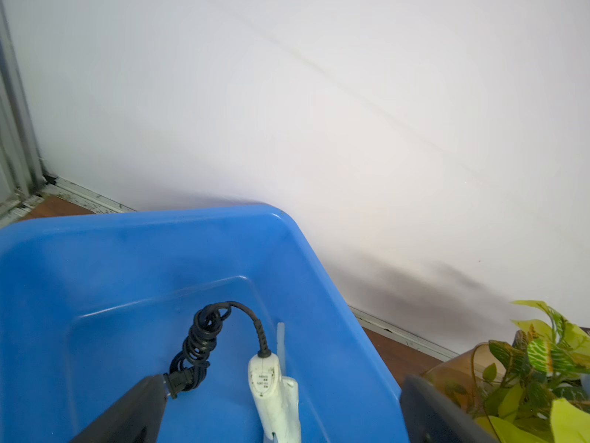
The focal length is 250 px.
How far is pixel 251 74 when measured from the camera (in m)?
0.266

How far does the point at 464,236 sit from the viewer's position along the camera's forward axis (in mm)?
354

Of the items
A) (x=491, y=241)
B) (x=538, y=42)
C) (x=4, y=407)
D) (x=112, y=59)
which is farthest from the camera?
(x=491, y=241)

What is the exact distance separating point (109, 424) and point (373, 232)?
0.353 metres

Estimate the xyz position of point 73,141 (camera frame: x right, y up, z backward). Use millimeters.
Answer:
(-309, 103, -332)

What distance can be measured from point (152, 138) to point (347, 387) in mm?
376

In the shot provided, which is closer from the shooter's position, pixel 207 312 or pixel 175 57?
pixel 207 312

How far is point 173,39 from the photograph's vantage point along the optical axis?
0.835 ft

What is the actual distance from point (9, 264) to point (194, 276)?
0.597 ft

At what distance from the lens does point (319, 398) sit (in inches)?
12.23

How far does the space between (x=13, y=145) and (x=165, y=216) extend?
24.1 cm

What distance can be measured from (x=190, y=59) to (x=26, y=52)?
0.629 feet

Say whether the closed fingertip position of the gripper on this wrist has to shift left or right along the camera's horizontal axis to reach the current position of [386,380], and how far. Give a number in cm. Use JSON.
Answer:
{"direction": "right", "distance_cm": 10.2}

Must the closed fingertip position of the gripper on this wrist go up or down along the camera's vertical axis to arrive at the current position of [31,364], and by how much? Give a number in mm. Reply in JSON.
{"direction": "down", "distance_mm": 42}

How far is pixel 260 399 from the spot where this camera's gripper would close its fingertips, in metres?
0.180

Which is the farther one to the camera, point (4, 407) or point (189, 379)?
point (189, 379)

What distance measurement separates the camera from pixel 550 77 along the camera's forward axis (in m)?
0.243

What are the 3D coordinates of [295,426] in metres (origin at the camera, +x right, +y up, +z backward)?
(0.000, -0.212, -0.259)

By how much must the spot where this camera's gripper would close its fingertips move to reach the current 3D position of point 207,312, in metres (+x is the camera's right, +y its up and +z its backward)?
(-0.078, -0.024, -0.136)

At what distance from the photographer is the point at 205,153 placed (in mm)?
323

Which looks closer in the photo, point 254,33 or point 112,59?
point 254,33

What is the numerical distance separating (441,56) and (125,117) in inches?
13.75

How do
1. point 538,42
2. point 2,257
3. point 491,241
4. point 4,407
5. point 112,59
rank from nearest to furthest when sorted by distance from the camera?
point 4,407, point 2,257, point 538,42, point 112,59, point 491,241

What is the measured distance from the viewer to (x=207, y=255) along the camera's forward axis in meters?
0.317

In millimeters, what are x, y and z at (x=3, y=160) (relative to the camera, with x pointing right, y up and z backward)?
(-374, 73, -298)

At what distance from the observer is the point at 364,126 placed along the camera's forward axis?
0.932 feet

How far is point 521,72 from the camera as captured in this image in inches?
9.58
